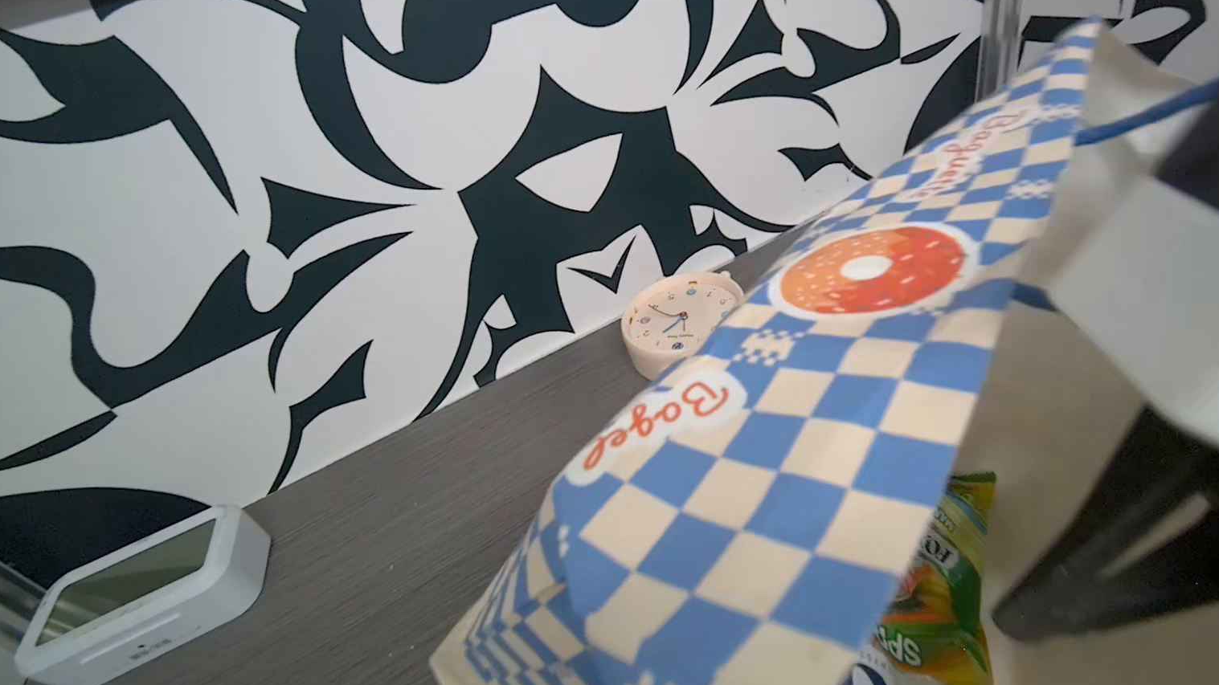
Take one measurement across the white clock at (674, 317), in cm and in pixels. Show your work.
True size ≈ 12.9 cm
Edges: (627, 348), (732, 280)
Size in the image = √((732 − 627)² + (348 − 280)²) = 125 px
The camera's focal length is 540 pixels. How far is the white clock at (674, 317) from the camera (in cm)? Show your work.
Depth = focal length × true size / size in the image = 540 × 12.9 / 125 = 55.7 cm
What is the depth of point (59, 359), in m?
0.427
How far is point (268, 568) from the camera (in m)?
0.441
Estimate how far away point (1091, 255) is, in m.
0.080
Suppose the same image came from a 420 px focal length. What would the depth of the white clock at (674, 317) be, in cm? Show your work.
Depth = focal length × true size / size in the image = 420 × 12.9 / 125 = 43.3 cm
